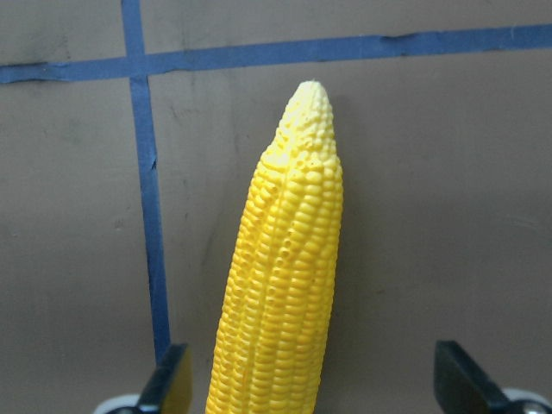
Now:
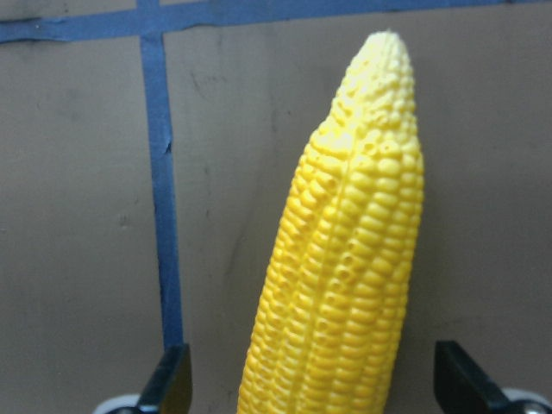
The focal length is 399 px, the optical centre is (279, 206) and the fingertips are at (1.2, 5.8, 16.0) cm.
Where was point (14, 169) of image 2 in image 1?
[24, 184]
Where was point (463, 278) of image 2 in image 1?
[382, 258]
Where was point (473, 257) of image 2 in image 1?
[387, 242]
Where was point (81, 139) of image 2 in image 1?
[82, 159]
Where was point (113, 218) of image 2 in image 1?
[109, 222]
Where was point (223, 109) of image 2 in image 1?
[197, 134]
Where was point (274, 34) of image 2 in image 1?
[234, 77]
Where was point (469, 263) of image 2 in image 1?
[385, 246]
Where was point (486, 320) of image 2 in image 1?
[403, 290]
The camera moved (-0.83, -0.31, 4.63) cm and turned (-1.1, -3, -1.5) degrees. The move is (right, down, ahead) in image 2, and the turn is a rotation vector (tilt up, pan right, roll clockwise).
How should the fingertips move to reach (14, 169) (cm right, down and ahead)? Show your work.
Same point in image 1: (24, 184)
Lens distortion: small
Without the rotation = (24, 184) rotated by (1.1, 3, 1.5) degrees = (53, 171)
Parallax in x = 53 - 14 = 39 px
Pixels from centre = 53 - 279 = -226 px
Depth = (focal length · move right - pixels from centre · move ahead) / parallax = (399 · (-0.83) - (-226) · 4.63) / 39 = (-331.17 - (-1046.38)) / 39 = 715.21 / 39 = 18.3 cm
Right of the camera = (x - centre x) · depth / focal length = (14 - 279) · 18.3 / 399 = -12.2 cm
Down from the camera = (y - centre y) · depth / focal length = (169 - 206) · 18.3 / 399 = -1.7 cm
Offset = (right, down, depth) - fingertips = (-12.2, -1.7, 18.3) - (1.2, 5.8, 16.0) = (-13.4, -7.5, 2.3) cm
If I closed now, would that point be between the fingertips? no
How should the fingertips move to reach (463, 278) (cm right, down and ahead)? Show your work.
Same point in image 1: (382, 258)
Lens distortion: small
Without the rotation = (382, 258) rotated by (1.1, 3, 1.5) degrees = (403, 254)
Parallax in x = 403 - 463 = -60 px
Pixels from centre = 403 - 279 = 124 px
Depth = (focal length · move right - pixels from centre · move ahead) / parallax = (399 · (-0.83) - 124 · 4.63) / (-60) = (-331.17 - 574.12) / (-60) = -905.29 / (-60) = 15.1 cm
Right of the camera = (x - centre x) · depth / focal length = (463 - 279) · 15.1 / 399 = 7.0 cm
Down from the camera = (y - centre y) · depth / focal length = (278 - 206) · 15.1 / 399 = 2.7 cm
Offset = (right, down, depth) - fingertips = (7.0, 2.7, 15.1) - (1.2, 5.8, 16.0) = (5.8, -3.1, -0.9) cm
If I closed now, would that point be between the fingertips? no
